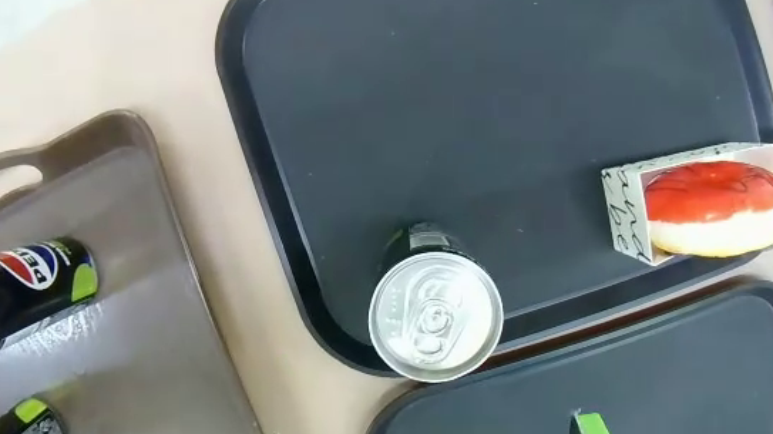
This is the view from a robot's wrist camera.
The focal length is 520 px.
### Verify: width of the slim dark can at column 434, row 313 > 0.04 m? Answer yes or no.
Yes.

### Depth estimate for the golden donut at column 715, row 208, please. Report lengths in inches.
It's roughly 8 in from the lens.

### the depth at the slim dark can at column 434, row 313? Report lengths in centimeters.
Its depth is about 19 cm.

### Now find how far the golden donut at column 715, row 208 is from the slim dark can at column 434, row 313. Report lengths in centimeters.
Close to 15 cm.

